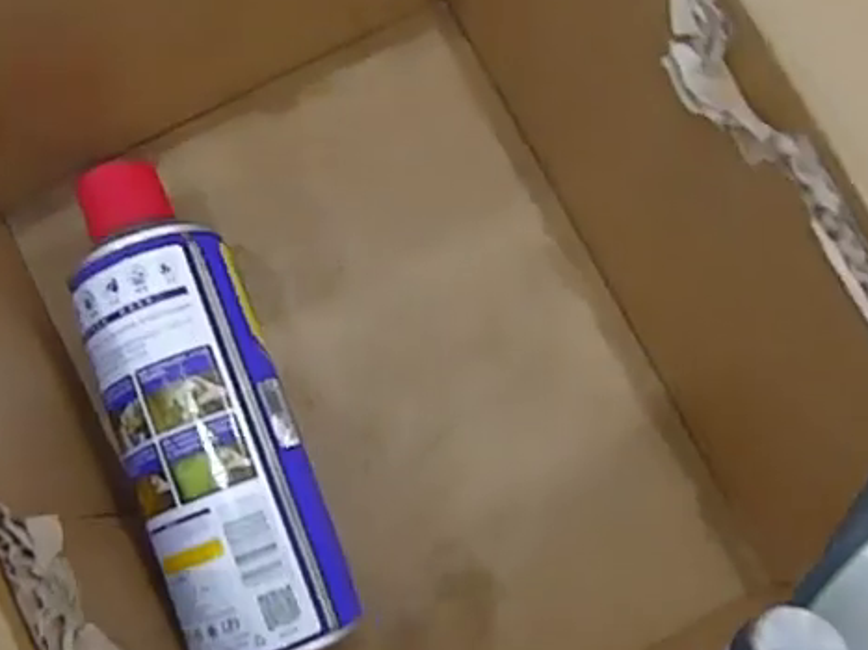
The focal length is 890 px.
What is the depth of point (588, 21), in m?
0.289
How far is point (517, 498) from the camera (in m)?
0.365
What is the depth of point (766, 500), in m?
0.331
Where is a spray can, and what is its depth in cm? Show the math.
Location: (214, 459)
Opposite edges: (114, 442), (279, 383)
Size in pixels = sqrt((279 - 114)^2 + (442 - 383)^2) = 175 px
Real size ≈ 6.1 cm
Depth = focal length * real size / size in pixels = 890 * 6.1 / 175 = 31.0 cm
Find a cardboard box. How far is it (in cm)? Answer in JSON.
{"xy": [701, 43], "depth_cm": 23.9}
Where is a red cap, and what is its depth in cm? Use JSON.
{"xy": [116, 194], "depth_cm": 33.2}
